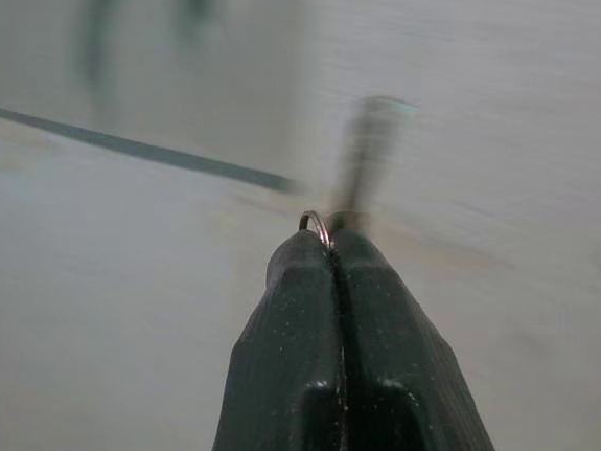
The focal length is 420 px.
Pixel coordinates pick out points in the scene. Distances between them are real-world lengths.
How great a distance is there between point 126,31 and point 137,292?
18.3cm

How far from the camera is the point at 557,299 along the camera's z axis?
213 mm

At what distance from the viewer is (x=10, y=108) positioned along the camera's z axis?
0.281 meters

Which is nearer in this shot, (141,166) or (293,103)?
(293,103)

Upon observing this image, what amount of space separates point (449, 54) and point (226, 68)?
0.359 feet

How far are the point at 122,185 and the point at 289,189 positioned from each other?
120 millimetres

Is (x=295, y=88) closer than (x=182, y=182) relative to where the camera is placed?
Yes

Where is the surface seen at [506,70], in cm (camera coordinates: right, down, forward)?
(8.7, -6.6, 17.9)

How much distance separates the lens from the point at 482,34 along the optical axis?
17.6 centimetres

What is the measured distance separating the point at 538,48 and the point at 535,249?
9.2 centimetres

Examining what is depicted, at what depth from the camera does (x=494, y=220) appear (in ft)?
0.680

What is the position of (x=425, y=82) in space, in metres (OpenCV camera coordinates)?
(0.057, -0.065, 0.191)

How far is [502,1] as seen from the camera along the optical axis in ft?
0.556

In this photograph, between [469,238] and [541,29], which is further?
[469,238]

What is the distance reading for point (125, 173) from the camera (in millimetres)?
271

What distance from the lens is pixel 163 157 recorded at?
255 mm

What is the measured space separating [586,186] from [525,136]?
0.035 metres

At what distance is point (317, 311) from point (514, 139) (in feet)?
0.537

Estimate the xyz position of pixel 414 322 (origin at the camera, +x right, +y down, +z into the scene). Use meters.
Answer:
(0.018, 0.015, 0.066)

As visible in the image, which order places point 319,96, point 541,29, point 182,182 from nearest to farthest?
point 541,29, point 319,96, point 182,182

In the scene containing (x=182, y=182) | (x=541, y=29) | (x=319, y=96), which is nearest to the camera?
(x=541, y=29)

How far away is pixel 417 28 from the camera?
0.183 m

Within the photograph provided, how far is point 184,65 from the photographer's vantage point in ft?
0.731
